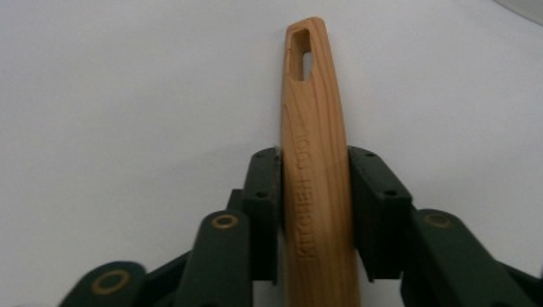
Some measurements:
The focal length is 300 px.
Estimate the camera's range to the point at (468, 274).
Around 5.2cm
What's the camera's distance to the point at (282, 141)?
Around 9.2cm
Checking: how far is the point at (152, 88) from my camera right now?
Around 12.0cm
